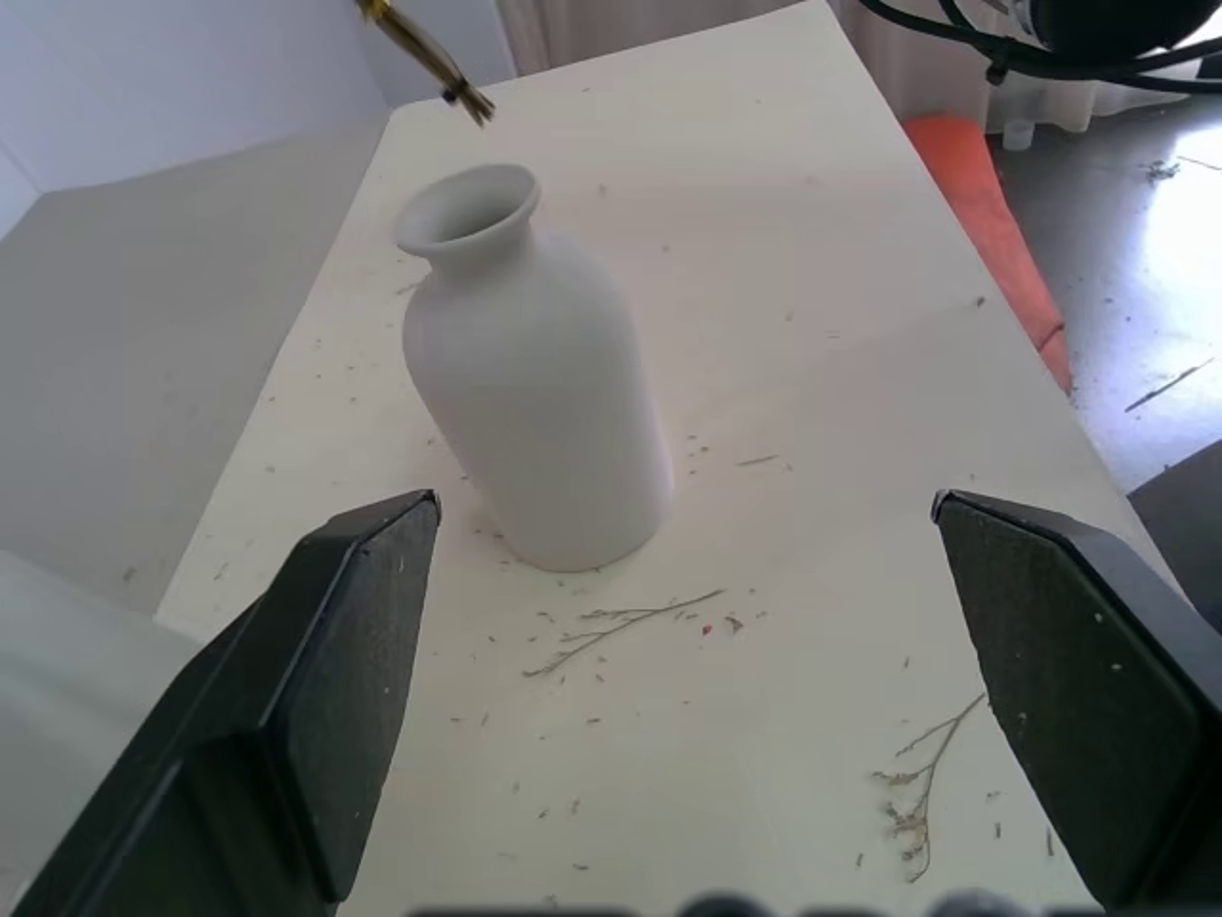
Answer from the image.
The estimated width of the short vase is 0.071 m.
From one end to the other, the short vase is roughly 0.145 m.
